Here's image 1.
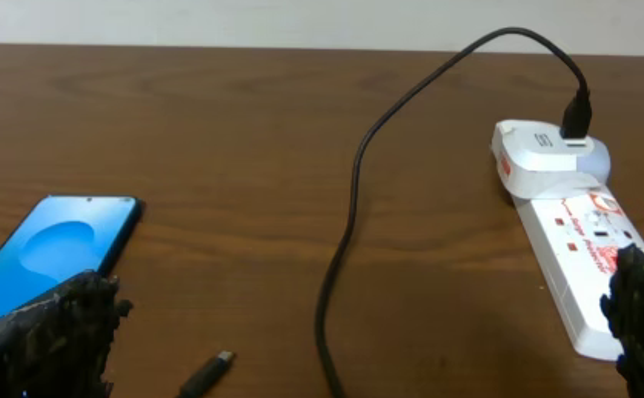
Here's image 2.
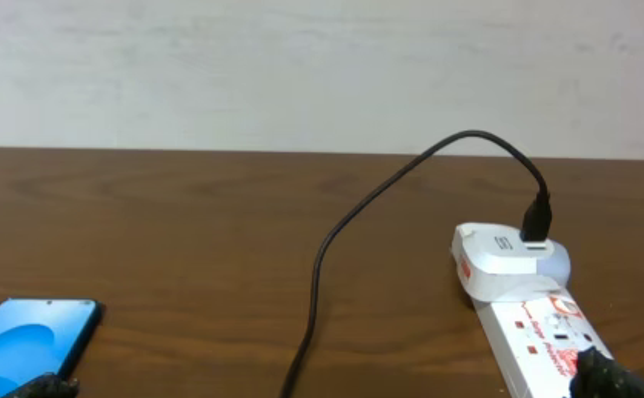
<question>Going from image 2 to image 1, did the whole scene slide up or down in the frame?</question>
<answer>up</answer>
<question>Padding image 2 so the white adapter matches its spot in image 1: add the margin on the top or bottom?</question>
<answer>bottom</answer>
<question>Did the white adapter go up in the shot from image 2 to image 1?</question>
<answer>yes</answer>
